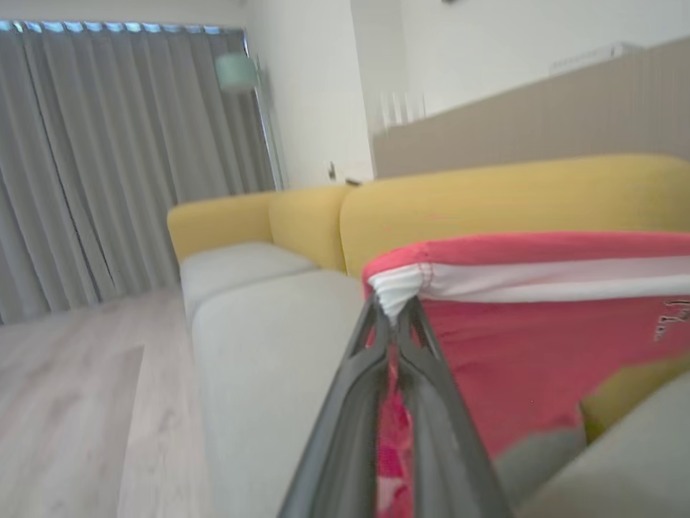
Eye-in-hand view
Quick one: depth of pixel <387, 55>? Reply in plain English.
1.70 m, roughly.
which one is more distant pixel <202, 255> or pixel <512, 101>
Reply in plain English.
The farther one is pixel <202, 255>.
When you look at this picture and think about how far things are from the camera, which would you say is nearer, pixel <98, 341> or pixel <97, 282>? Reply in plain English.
Pixel <98, 341>.
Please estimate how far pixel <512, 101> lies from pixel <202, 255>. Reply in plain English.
They're about 1.89 m apart.
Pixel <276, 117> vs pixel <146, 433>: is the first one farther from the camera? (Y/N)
Y
